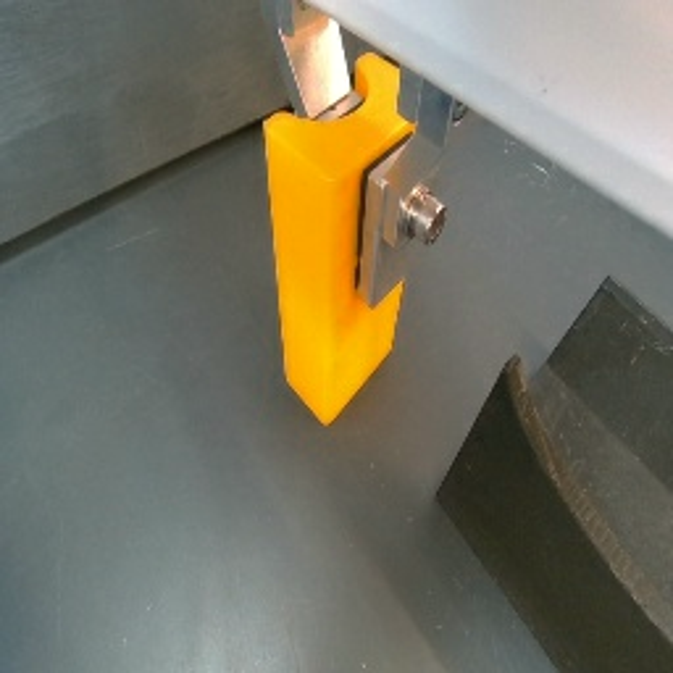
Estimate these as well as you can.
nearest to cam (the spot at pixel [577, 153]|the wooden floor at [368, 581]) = Can't see any wooden floor.
the dark grey floor at [187, 503] distance to camera = 16.8 centimetres.
